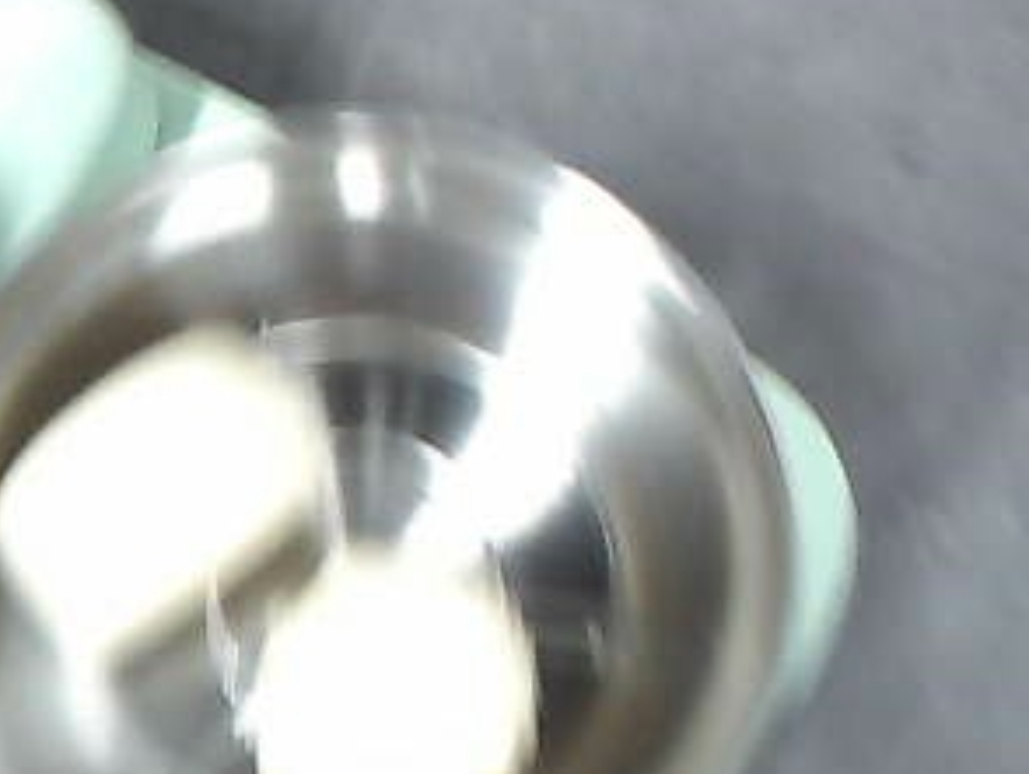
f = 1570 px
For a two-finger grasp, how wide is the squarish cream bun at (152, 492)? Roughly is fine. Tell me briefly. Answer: roughly 4 cm
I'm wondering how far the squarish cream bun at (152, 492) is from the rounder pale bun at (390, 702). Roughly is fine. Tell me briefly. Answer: roughly 6 cm
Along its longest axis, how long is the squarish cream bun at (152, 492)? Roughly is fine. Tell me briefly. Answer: 6 cm.
